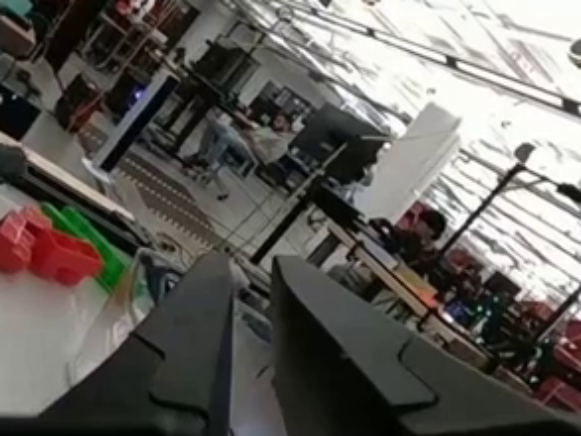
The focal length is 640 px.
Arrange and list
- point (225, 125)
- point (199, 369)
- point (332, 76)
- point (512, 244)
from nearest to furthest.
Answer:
point (199, 369)
point (512, 244)
point (225, 125)
point (332, 76)

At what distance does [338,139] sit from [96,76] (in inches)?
81.62

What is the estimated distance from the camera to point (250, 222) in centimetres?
470.6

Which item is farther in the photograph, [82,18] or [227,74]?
[227,74]

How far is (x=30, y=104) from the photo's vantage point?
2263mm

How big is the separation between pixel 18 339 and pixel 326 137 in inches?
132.47

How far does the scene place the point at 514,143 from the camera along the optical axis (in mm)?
5043

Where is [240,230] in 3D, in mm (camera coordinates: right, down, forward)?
(-371, 90, 4676)

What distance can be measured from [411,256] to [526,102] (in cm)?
169.4

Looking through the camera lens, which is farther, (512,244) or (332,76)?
(332,76)

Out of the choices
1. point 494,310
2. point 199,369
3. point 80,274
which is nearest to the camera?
point 199,369

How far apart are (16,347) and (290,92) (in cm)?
482.7

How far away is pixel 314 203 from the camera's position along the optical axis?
3.92 m

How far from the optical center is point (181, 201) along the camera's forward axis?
469.3cm

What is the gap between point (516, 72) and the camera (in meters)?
4.90

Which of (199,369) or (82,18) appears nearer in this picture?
(199,369)

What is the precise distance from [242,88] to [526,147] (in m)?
2.13

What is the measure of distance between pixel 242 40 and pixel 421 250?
2.41 m

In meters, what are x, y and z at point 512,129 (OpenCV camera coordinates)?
(1.590, -0.655, 5.037)

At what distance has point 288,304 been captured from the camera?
9.2 cm

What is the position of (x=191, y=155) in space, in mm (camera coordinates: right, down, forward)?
(-782, -488, 4979)

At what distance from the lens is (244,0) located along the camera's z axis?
527.4 centimetres

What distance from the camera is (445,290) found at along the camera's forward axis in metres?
3.71
